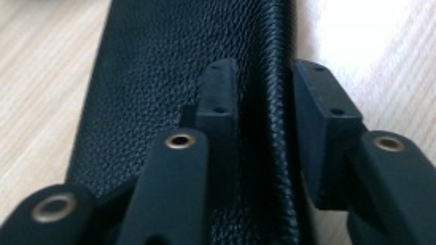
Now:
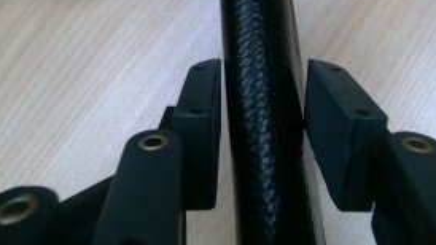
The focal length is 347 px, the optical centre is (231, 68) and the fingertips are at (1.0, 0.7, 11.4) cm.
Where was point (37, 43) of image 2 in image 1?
[21, 58]
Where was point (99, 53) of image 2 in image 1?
[73, 59]
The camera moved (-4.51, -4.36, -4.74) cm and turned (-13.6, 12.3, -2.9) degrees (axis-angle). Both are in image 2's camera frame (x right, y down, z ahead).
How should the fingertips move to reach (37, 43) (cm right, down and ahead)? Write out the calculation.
In image 1: (21, 58)
Lens distortion: small
With the camera's turn undone = (21, 58) rotated by (13.6, -12.3, 2.9) degrees = (-108, -52)
Parallax in x = -108 − 37 = -145 px
Pixels from centre = -108 − 231 = -339 px
Depth = (focal length × move right − pixels from centre × move ahead) ÷ parallax = (347 × (-4.51) − (-339) × (-4.74)) ÷ (-145) = (-1564.97 − 1606.86) ÷ (-145) = -3171.83 ÷ (-145) = 21.9 cm
Right of the camera = (x − centre x) × depth ÷ focal length = (37 − 231) × 21.9 ÷ 347 = -12.2 cm
Down from the camera = (y − centre y) × depth ÷ focal length = (43 − 68) × 21.9 ÷ 347 = -1.6 cm
From the fingertips = (right, down, depth) − fingertips = (-12.2, -1.6, 21.9) − (1.0, 0.7, 11.4) = (-13.2, -2.3, 10.5) cm
Between the fingers? no
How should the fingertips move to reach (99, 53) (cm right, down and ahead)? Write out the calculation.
In image 1: (73, 59)
Lens distortion: small
With the camera's turn undone = (73, 59) rotated by (13.6, -12.3, 2.9) degrees = (-35, -45)
Parallax in x = -35 − 99 = -134 px
Pixels from centre = -35 − 231 = -266 px
Depth = (focal length × move right − pixels from centre × move ahead) ÷ parallax = (347 × (-4.51) − (-266) × (-4.74)) ÷ (-134) = (-1564.97 − 1260.84) ÷ (-134) = -2825.81 ÷ (-134) = 21.1 cm
Right of the camera = (x − centre x) × depth ÷ focal length = (99 − 231) × 21.1 ÷ 347 = -8.0 cm
Down from the camera = (y − centre y) × depth ÷ focal length = (53 − 68) × 21.1 ÷ 347 = -0.9 cm
From the fingertips = (right, down, depth) − fingertips = (-8.0, -0.9, 21.1) − (1.0, 0.7, 11.4) = (-9.0, -1.6, 9.7) cm
Between the fingers? no
